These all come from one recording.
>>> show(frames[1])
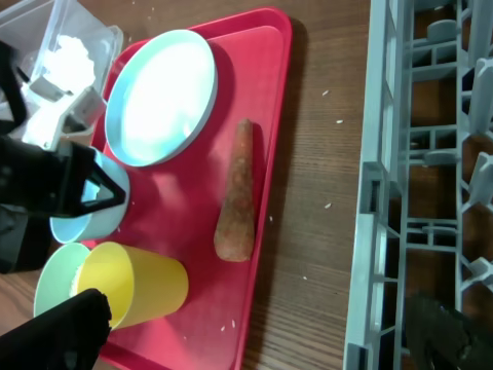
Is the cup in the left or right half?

Left

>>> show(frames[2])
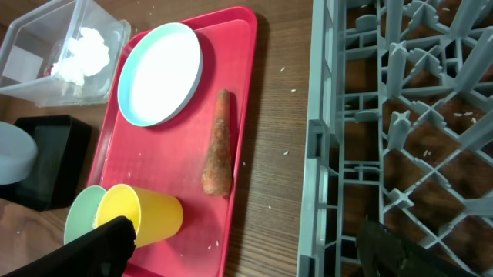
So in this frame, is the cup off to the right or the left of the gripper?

Left

